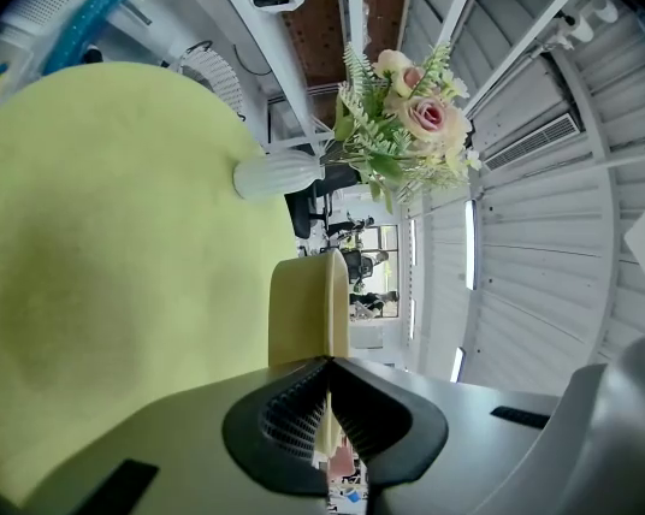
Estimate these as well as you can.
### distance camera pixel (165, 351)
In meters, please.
0.125 m

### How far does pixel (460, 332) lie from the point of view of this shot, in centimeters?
274.8 cm

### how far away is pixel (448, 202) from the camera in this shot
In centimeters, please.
344.1 cm

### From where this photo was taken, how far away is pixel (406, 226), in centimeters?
485.9 cm

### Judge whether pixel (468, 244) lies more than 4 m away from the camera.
no

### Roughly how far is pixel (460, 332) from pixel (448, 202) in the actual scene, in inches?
106.3 in

